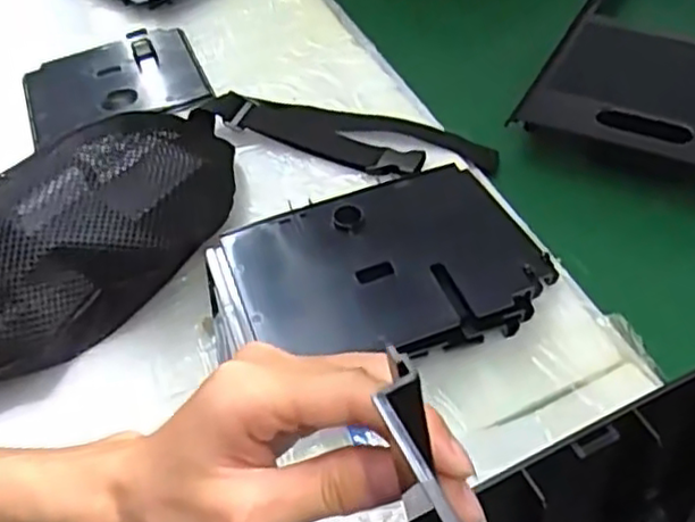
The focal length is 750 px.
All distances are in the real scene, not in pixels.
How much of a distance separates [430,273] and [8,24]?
0.862 meters

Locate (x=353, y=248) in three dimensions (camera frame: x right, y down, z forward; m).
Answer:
(0.004, -0.008, 0.477)

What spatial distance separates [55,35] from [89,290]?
0.610 meters

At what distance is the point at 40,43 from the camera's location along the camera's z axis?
1.000m

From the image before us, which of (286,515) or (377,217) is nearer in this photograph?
(286,515)

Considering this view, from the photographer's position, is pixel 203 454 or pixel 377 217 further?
pixel 377 217

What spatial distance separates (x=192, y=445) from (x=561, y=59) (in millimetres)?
490

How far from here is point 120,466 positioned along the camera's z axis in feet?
0.916

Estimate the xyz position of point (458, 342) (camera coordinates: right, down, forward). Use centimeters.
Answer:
(6.5, 4.7, 44.3)

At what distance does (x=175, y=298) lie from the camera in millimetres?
504

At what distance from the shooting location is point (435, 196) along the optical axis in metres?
0.491

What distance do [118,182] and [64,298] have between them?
9.2 centimetres

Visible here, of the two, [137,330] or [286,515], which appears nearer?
[286,515]

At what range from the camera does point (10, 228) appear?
44.6 cm

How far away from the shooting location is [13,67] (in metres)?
1.090

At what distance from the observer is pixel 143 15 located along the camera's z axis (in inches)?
30.65

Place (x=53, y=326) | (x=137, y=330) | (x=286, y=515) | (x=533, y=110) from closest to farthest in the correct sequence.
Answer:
1. (x=286, y=515)
2. (x=53, y=326)
3. (x=137, y=330)
4. (x=533, y=110)

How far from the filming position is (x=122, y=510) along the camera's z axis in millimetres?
274

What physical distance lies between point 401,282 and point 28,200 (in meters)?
0.247

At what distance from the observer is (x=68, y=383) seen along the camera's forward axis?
48.5 cm

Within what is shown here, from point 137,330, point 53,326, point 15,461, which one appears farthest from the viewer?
point 137,330

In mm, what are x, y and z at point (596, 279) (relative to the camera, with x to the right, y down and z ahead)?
(176, 12, 529)

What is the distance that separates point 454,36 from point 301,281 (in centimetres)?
58.8
